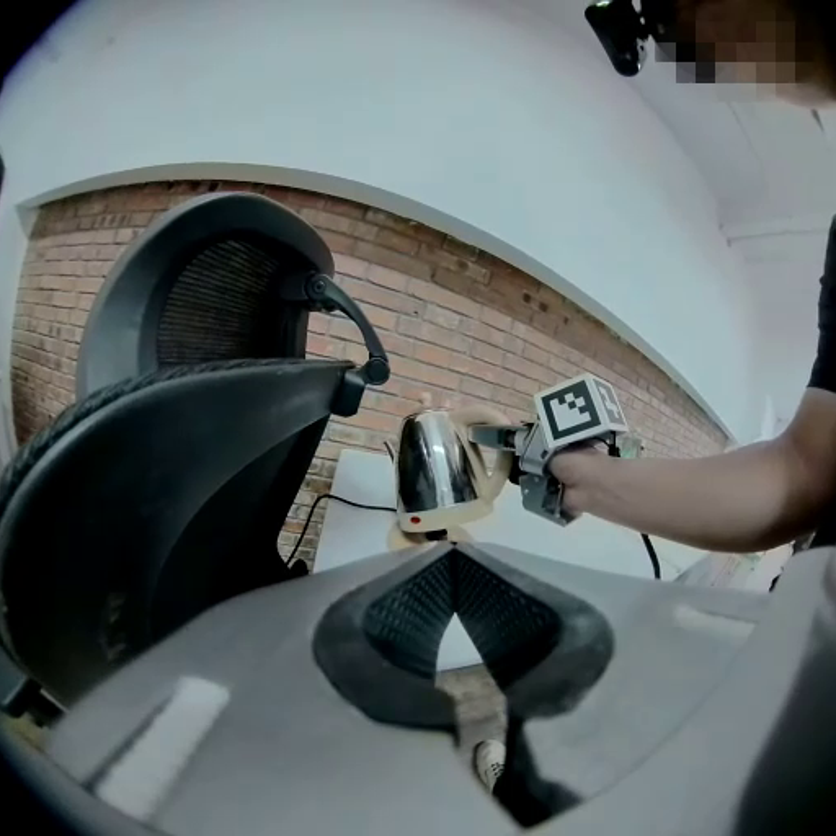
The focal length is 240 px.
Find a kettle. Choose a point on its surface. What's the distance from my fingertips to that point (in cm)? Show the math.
Where the fingertips would meet: at (471, 532), depth ≈ 11.0 cm
Kettle: at (449, 485), depth ≈ 33.5 cm
Forward = object depth - fingertip depth = 33.5 - 11.0 = 22.5 cm
Right of the fingertips ≈ -1.5 cm
Down from the fingertips ≈ 4.0 cm
Total distance = sqrt(forward^2 + right^2 + down^2) = sqrt(22.5^2 + (-1.5)^2 + 4.0^2) = 22.9 cm
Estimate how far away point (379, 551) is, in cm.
34.7
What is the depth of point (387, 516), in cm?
44.1
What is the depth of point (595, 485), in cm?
23.3
